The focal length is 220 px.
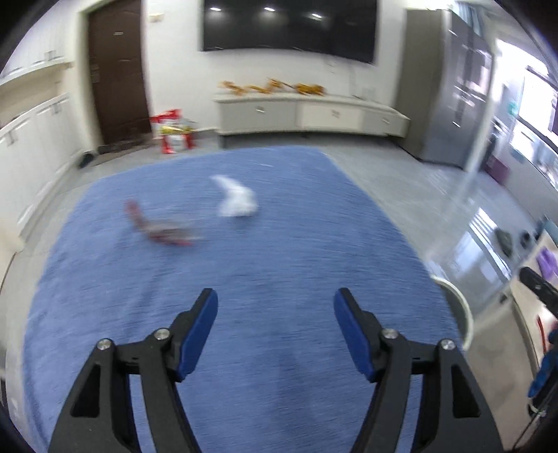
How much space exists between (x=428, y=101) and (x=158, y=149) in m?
2.573

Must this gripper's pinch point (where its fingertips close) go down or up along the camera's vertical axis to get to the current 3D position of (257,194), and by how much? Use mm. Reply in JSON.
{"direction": "up", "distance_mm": 98}

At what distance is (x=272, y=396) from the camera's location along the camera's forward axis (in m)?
0.146

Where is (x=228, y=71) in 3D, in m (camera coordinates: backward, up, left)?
(-1.346, 1.344, 0.387)

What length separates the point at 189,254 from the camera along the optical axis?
0.248 m

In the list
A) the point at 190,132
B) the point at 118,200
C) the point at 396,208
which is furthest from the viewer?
the point at 190,132

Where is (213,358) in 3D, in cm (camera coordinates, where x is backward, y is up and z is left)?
(-16.7, -11.3, 5.7)

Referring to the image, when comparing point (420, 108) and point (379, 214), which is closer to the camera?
point (379, 214)

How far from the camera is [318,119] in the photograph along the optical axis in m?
1.565

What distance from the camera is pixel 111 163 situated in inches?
60.72

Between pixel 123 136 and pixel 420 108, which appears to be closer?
pixel 420 108

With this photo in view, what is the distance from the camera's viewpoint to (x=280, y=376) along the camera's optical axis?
0.159 meters

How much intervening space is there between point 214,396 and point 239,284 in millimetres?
122

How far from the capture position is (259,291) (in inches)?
8.65

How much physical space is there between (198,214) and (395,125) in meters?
2.188

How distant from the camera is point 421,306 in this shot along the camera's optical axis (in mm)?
202

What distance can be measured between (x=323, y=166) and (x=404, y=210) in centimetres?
96.6

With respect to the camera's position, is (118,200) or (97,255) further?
(118,200)

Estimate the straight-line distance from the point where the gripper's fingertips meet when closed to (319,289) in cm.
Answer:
10.6

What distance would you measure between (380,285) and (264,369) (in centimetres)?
15.9

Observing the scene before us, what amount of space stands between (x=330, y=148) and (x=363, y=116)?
0.475 metres

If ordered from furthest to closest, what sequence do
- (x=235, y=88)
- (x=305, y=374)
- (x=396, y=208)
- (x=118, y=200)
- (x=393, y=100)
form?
(x=393, y=100), (x=235, y=88), (x=396, y=208), (x=118, y=200), (x=305, y=374)

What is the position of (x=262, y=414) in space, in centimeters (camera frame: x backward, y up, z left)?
(-13.3, -15.2, 1.2)

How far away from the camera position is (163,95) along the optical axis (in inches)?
52.94

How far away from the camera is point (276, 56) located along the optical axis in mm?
1324

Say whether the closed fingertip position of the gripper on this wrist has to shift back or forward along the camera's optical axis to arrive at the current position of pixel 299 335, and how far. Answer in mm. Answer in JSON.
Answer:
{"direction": "forward", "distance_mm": 57}

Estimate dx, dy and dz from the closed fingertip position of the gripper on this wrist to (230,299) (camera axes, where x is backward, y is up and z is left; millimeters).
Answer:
(-81, -32, 47)
